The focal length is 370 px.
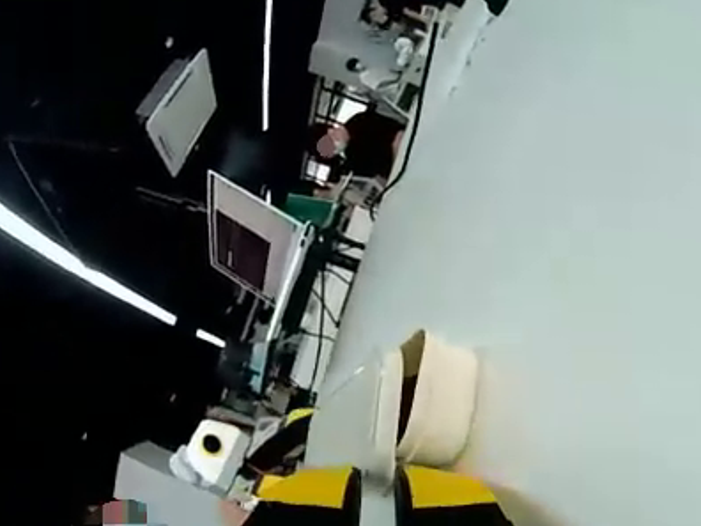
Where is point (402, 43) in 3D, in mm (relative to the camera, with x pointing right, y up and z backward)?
(505, 2363, -3475)

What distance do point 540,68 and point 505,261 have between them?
0.398 feet

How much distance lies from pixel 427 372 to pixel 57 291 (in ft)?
10.79

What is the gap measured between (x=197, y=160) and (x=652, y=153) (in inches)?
176.88

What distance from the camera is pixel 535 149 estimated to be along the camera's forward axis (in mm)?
152

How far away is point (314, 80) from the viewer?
5651 millimetres

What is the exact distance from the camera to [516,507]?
0.256ft

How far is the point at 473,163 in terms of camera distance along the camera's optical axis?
240 millimetres

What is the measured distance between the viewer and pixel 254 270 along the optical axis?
892 mm

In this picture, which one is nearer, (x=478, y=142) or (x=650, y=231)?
(x=650, y=231)

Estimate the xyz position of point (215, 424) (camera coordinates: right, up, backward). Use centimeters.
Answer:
(-15.7, -17.8, -37.6)

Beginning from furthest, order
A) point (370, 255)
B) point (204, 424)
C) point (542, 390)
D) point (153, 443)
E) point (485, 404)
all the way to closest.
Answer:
point (153, 443), point (370, 255), point (204, 424), point (485, 404), point (542, 390)

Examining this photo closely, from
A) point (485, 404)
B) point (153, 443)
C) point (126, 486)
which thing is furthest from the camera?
point (153, 443)

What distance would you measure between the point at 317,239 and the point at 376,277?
271 mm

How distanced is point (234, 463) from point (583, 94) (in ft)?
1.43

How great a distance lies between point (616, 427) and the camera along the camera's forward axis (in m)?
0.06

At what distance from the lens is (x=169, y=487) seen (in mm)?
3383

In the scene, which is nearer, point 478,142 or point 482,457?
point 482,457

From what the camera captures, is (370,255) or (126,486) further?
(126,486)

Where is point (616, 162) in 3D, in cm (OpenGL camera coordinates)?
(8.0, 3.3, -9.0)

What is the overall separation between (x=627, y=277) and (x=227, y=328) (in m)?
5.60

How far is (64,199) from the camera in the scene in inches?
83.26

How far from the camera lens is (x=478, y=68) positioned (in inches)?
12.91
